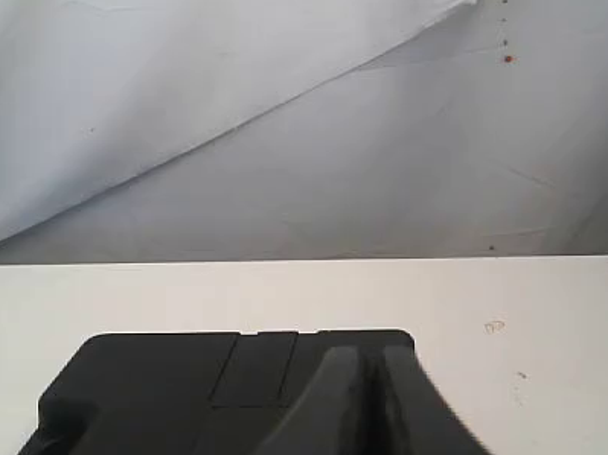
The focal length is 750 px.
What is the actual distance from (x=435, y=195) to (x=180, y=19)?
0.405 meters

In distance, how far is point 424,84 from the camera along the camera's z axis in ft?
3.219

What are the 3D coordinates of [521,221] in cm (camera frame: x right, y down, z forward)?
(30.5, -0.9, 103.3)

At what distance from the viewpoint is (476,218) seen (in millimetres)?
1037

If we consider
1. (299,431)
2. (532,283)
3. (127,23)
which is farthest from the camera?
(127,23)

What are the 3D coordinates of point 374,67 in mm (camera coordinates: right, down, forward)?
(92, -209, 976)

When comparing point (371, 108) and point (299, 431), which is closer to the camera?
point (299, 431)

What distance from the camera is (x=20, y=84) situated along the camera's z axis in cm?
99.6

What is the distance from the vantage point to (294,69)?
0.978 m

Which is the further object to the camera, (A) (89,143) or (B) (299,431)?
(A) (89,143)

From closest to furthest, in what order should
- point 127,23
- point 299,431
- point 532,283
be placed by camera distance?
point 299,431 < point 532,283 < point 127,23

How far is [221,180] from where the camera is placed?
40.97 inches

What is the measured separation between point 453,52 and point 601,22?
0.625 ft

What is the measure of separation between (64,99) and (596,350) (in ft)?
2.428

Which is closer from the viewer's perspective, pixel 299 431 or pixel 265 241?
pixel 299 431

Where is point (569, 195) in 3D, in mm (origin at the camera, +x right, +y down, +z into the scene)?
(366, -44, 1015)

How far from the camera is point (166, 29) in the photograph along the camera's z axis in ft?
3.159

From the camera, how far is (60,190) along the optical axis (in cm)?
105.5

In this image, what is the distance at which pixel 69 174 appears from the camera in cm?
104.6

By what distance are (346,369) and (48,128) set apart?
3.232ft

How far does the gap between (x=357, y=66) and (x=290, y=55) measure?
0.087 metres

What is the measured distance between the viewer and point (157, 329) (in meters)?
0.633

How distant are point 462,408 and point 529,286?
0.632 ft
